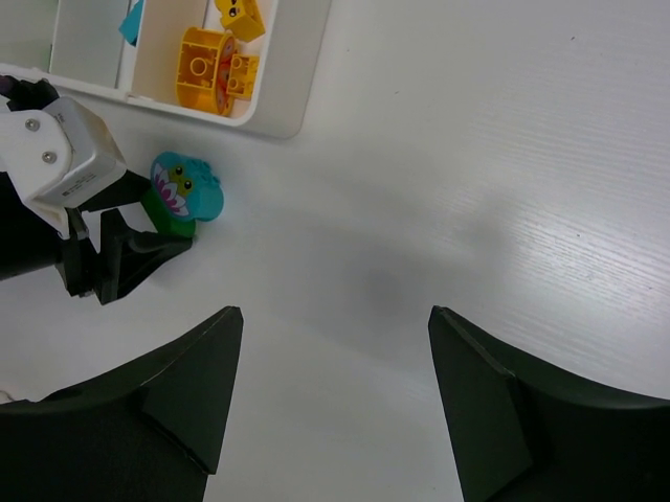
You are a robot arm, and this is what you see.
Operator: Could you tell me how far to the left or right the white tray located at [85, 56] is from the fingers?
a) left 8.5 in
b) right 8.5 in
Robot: a)
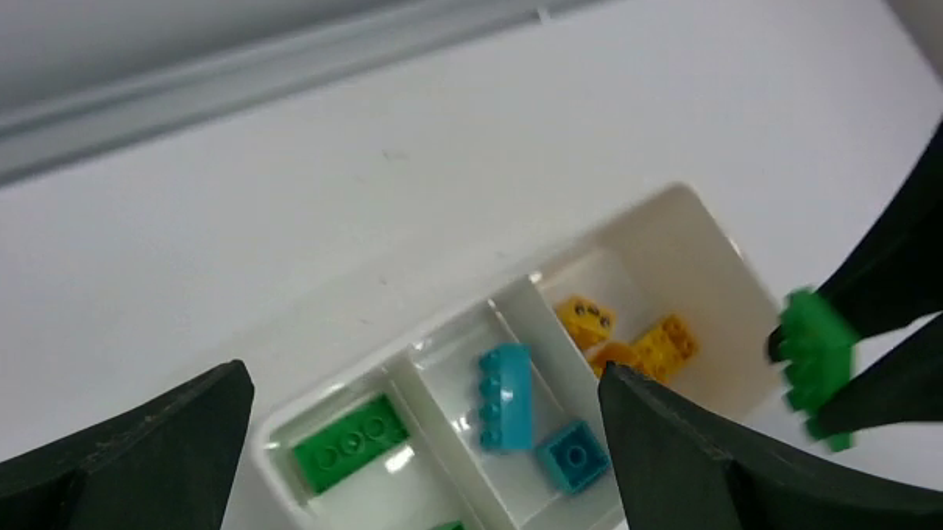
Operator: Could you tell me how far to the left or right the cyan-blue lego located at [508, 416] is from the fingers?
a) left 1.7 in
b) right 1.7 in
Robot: b)
